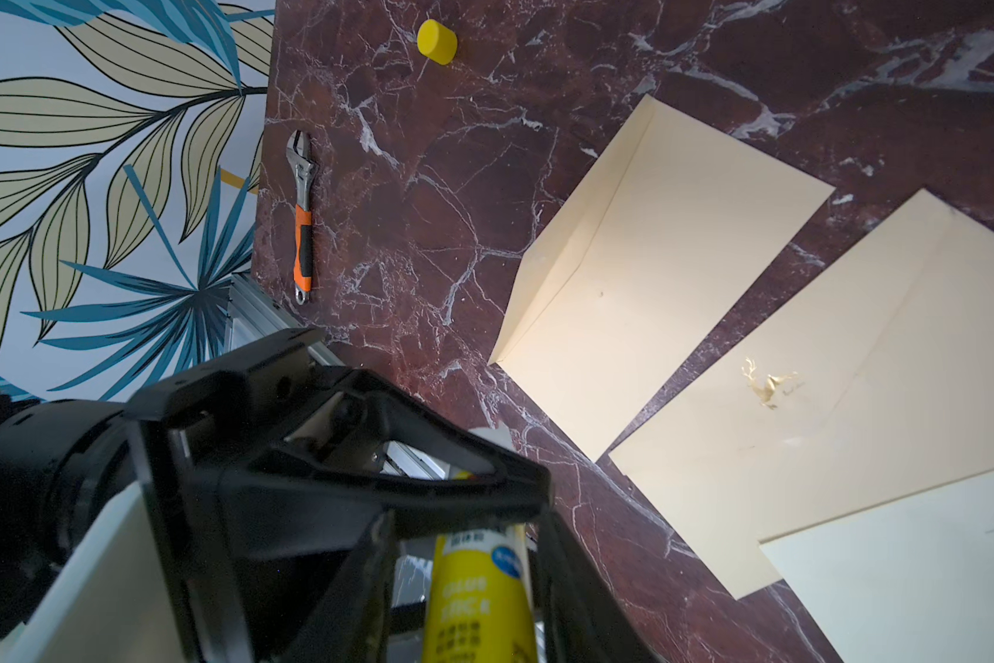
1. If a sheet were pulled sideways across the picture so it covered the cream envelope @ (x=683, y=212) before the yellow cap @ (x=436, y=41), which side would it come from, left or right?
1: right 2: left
1
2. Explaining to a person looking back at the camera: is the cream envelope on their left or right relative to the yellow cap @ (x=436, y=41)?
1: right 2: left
2
